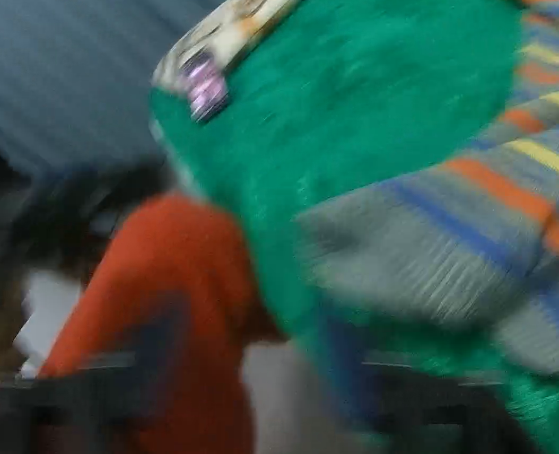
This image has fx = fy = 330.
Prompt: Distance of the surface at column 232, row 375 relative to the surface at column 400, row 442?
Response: About 215 millimetres.

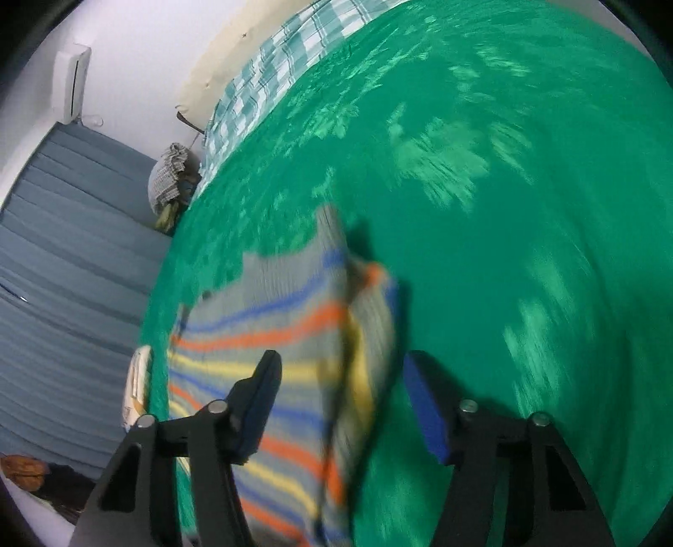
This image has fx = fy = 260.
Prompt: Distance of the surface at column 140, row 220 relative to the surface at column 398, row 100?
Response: About 2340 millimetres.

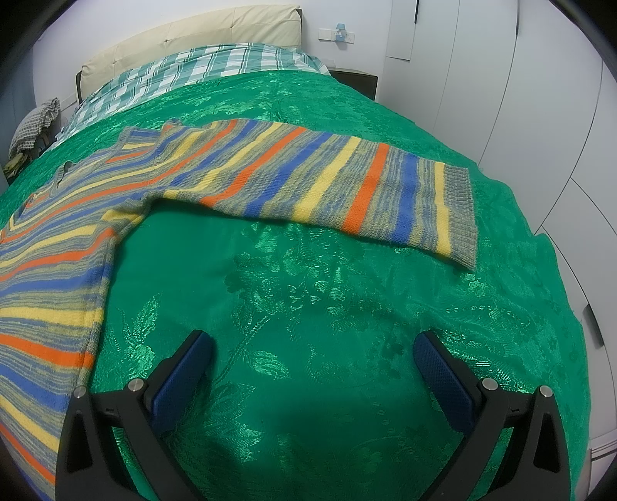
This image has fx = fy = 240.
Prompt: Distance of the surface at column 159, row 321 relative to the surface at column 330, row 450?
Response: About 94 millimetres.

